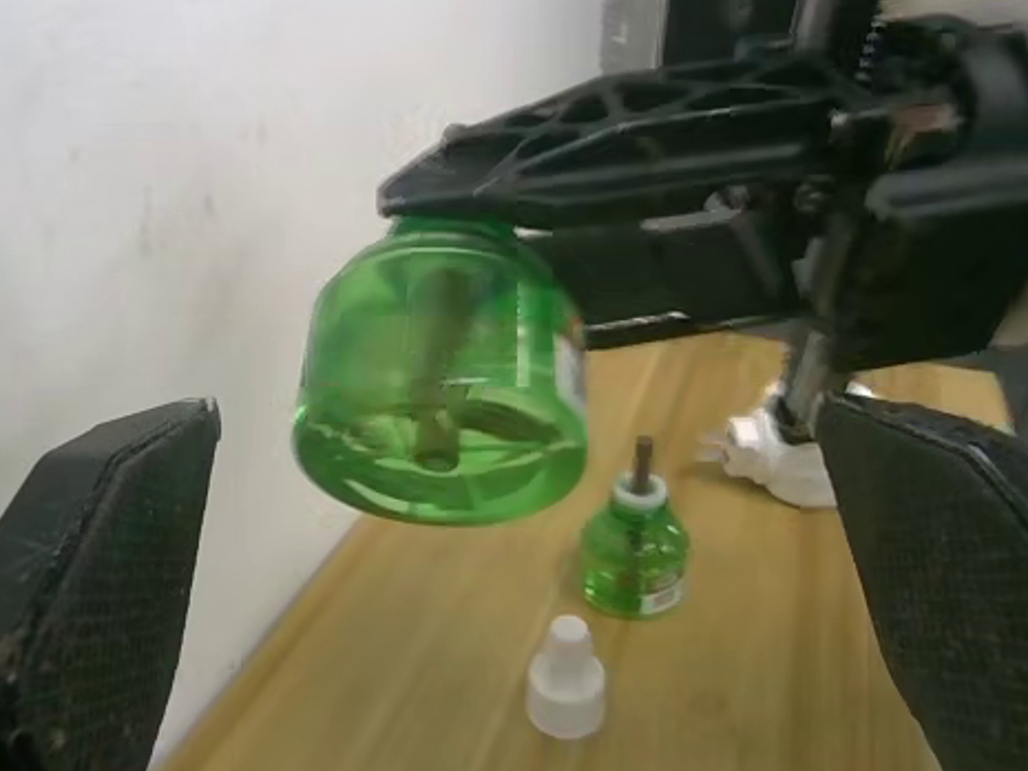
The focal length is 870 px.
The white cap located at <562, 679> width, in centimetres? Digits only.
2.5
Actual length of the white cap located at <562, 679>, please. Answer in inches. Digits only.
1.6
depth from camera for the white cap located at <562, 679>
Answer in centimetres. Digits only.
28.5
